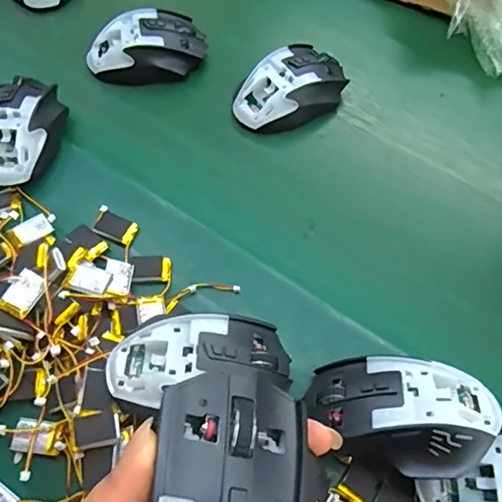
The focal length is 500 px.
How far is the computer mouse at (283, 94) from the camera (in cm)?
47.6
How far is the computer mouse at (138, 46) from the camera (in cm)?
49.3
